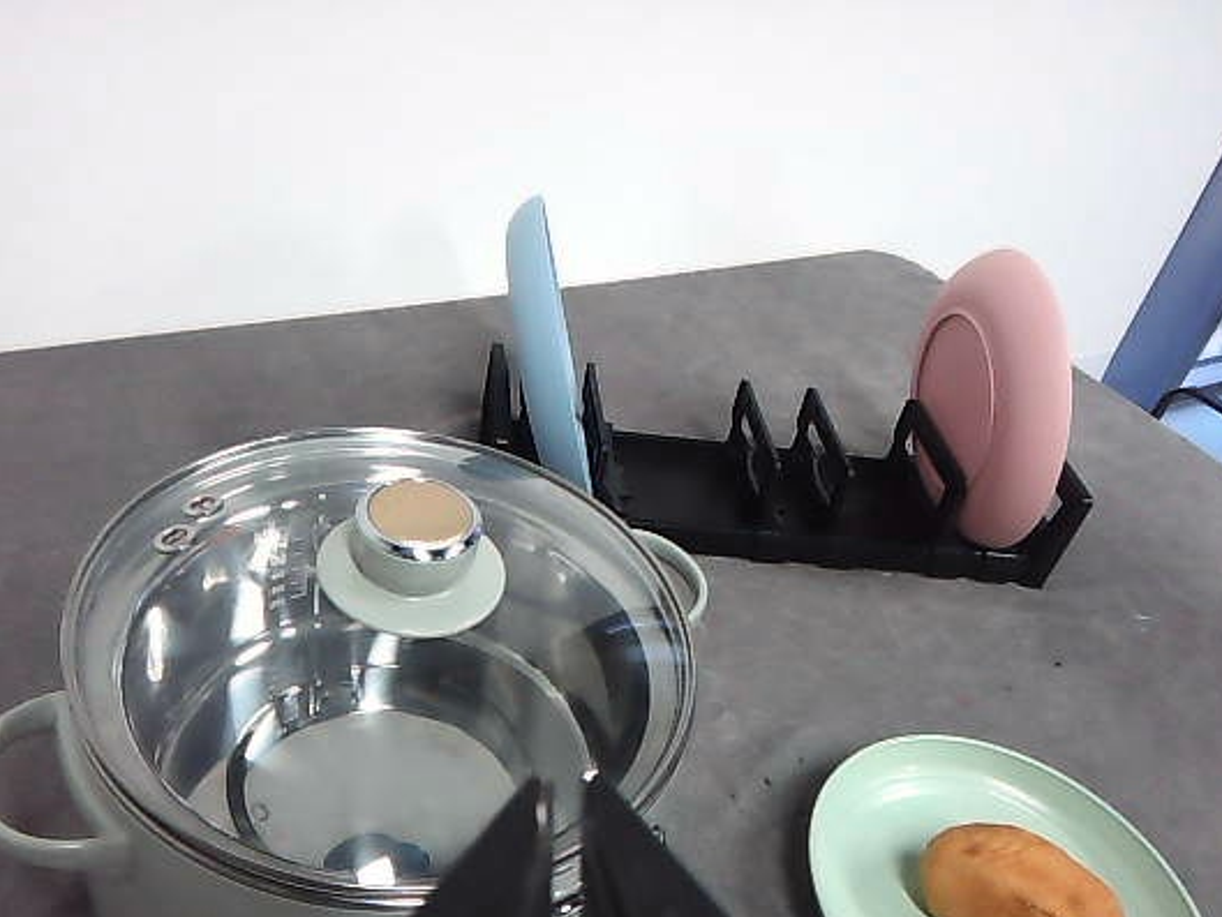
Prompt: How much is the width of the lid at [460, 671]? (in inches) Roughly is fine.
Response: about 9in

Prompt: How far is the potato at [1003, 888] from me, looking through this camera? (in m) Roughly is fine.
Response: about 0.49m

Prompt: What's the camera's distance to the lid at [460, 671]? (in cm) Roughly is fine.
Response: about 53cm

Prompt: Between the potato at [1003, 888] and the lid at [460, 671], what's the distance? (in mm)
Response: about 278mm

